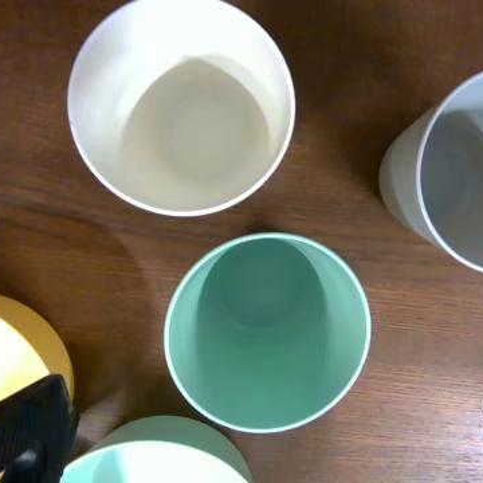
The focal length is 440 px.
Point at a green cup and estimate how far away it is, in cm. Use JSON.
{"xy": [267, 322], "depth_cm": 24.6}
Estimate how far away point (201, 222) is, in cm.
23.9
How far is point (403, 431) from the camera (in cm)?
26.3
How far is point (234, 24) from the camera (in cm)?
15.4
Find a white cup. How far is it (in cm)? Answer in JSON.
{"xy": [181, 106], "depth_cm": 22.8}
